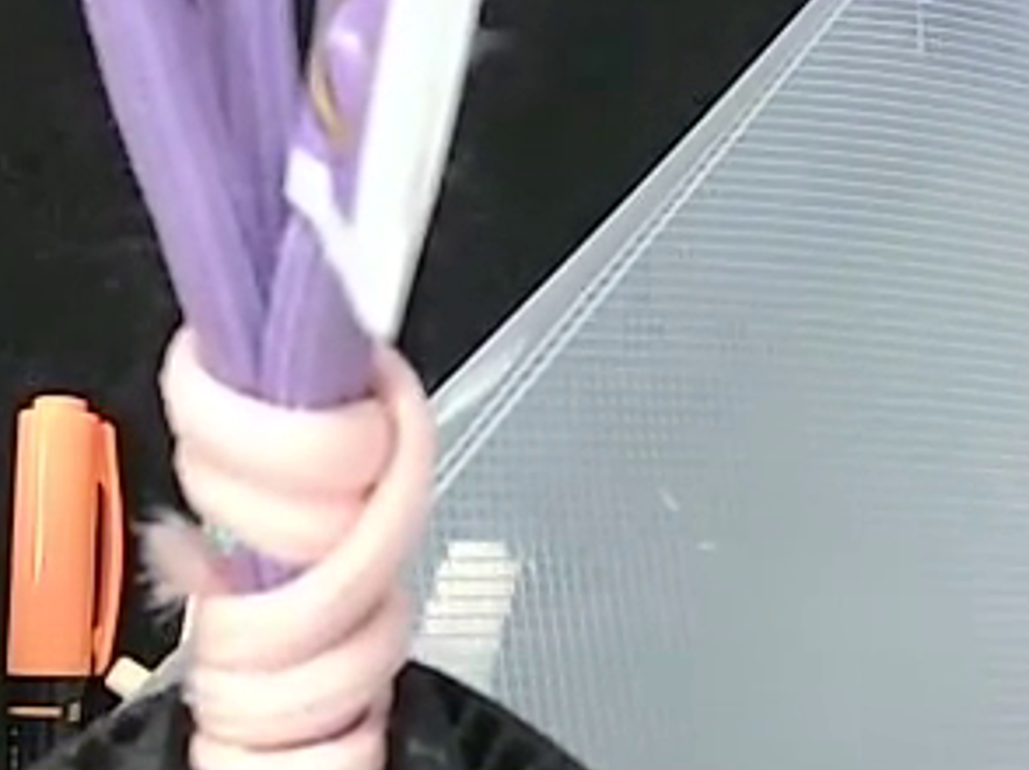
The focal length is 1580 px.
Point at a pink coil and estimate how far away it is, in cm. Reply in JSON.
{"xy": [292, 540], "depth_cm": 7.9}
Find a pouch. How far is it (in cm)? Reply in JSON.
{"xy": [939, 502], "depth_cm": 20.2}
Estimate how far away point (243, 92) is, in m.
0.072
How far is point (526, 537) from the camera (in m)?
0.182
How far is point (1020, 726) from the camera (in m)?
0.201
